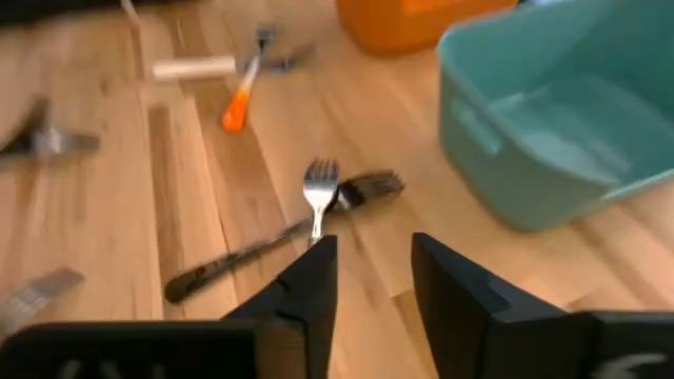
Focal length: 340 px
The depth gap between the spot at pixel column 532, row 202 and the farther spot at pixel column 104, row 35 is 200 millimetres.
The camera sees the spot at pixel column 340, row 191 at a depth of 242 millimetres.
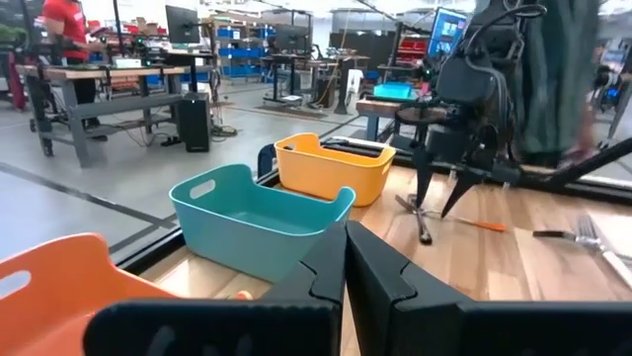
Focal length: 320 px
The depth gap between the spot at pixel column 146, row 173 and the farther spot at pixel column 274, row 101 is 2845 millimetres.
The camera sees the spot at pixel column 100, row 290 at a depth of 285 millimetres.
